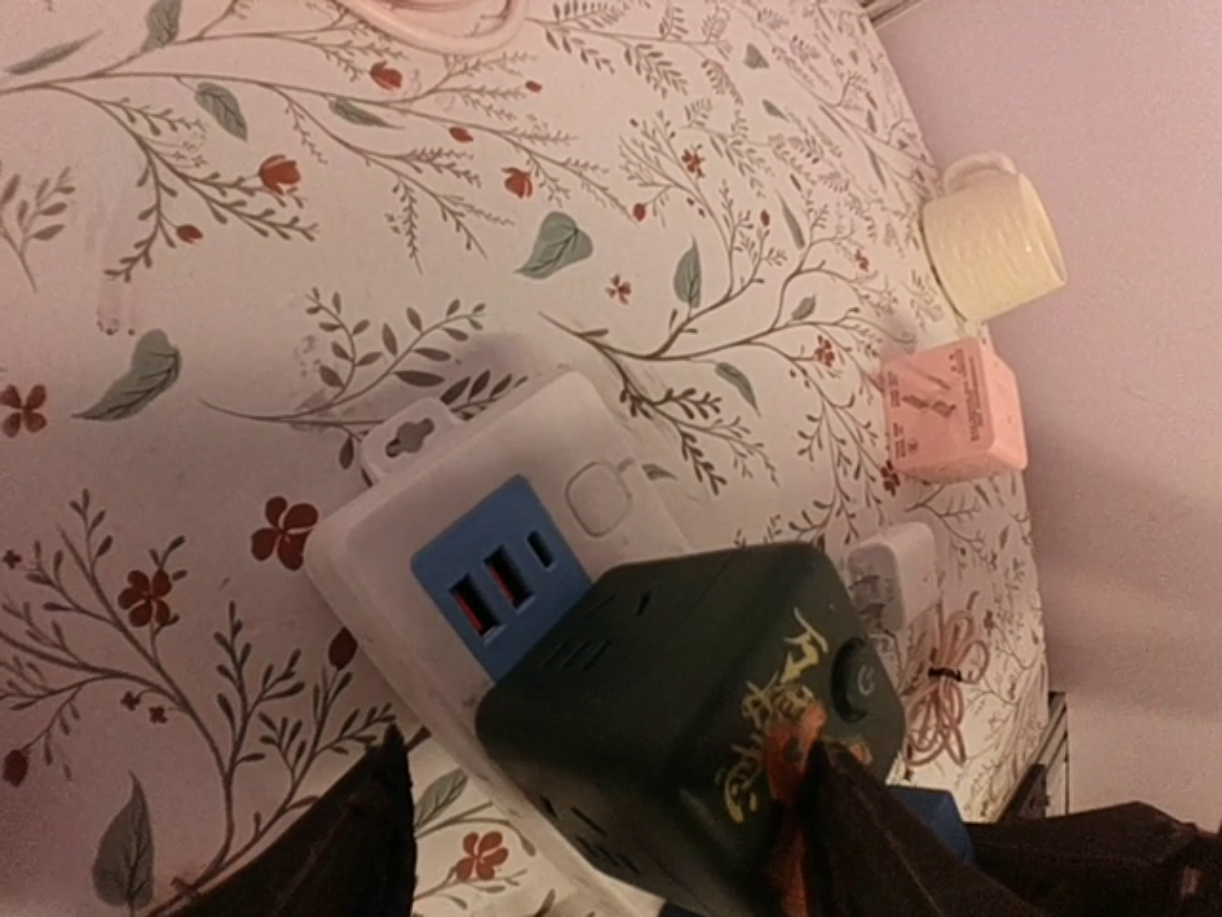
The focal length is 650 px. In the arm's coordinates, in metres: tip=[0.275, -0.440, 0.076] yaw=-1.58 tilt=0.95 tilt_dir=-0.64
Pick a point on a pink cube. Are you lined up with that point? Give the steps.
Pink cube: pixel (951, 392)
Spot straight below the gripper: (608, 779)
Offset right in the picture: about 0.234 m
Offset up in the picture: about 0.128 m
Picture right, in the arm's axes = (cos(yaw), sin(yaw)) = (cos(-1.58), sin(-1.58)) = (-0.009, -1.000)
Picture up, in the arm's axes = (-sin(yaw), cos(yaw)) = (1.000, -0.009)
Move = offset right * picture right + offset up * picture up = 0.234 * (-0.009, -1.000) + 0.128 * (1.000, -0.009) = (0.126, -0.235) m
Goal = tip + move = (0.275, -0.440) + (0.126, -0.235) = (0.401, -0.675) m
Distance to move = sqrt(0.126^2 + (-0.235)^2) = 0.267 m
Lined up (within 0.02 m)? 0.267 >= 0.02, so no
